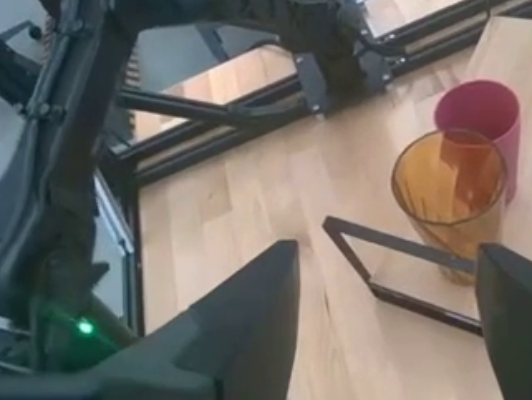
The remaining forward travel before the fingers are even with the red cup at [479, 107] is 408 millimeters.
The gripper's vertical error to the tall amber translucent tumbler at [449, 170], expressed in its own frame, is 102 millimeters down.
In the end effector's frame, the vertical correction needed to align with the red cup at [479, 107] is 55 millimeters down.
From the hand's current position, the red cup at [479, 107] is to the right.
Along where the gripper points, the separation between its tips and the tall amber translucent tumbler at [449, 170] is 360 millimeters.
